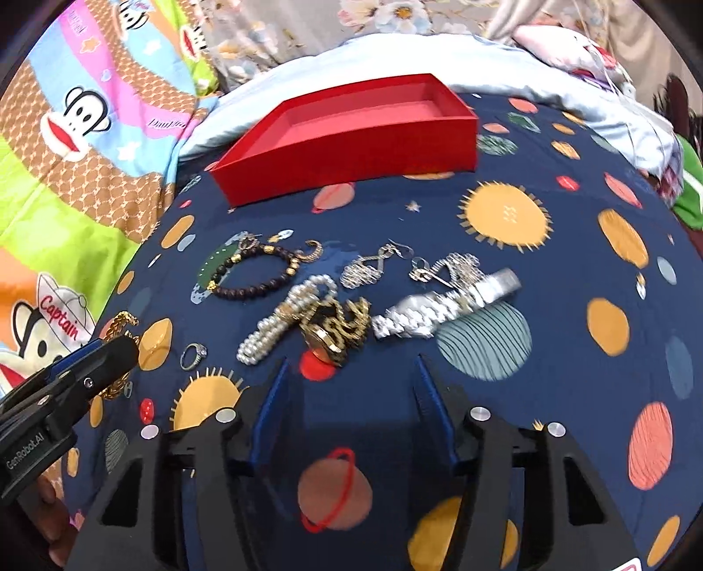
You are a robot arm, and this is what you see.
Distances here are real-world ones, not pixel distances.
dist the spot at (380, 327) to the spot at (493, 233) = 4 inches
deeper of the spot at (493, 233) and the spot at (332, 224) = The spot at (332, 224)
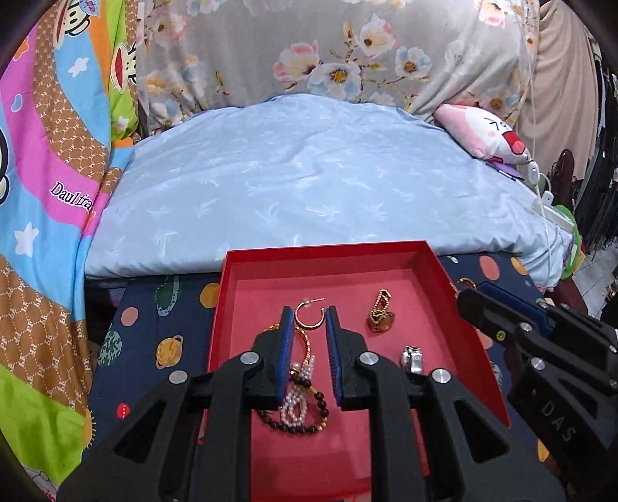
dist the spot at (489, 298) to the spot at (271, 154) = 19 inches
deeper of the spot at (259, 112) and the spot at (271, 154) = The spot at (259, 112)
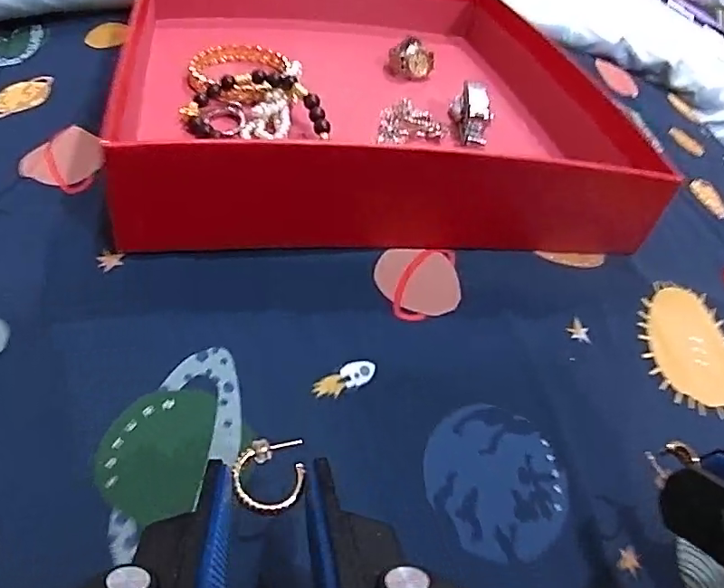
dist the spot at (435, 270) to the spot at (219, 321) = 3 inches
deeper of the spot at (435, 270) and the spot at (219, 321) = The spot at (435, 270)
